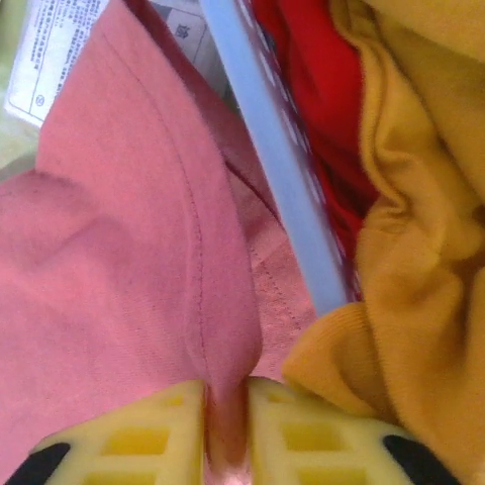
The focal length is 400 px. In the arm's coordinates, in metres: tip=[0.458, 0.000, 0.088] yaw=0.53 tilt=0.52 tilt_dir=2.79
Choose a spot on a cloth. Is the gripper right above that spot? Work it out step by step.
Cloth: pixel (434, 356)
Going straight down, the gripper lands at: (226, 397)
Offset right in the picture ≈ 0.043 m
Offset up in the picture ≈ 0.016 m
Picture right, in the arm's axes = (cos(yaw), sin(yaw)) = (cos(0.53), sin(0.53)) = (0.863, 0.506)
Picture up, in the arm's axes = (-sin(yaw), cos(yaw)) = (-0.506, 0.863)
Move = offset right · picture right + offset up · picture up = 0.043 · (0.863, 0.506) + 0.016 · (-0.506, 0.863) = (0.029, 0.036) m
New position = tip + move = (0.458, 0.000) + (0.029, 0.036) = (0.487, 0.036) m
Length of the move = √(0.029² + 0.036²) = 0.046 m
Lined up (within 0.02 m)? 0.046 ≥ 0.02, so no
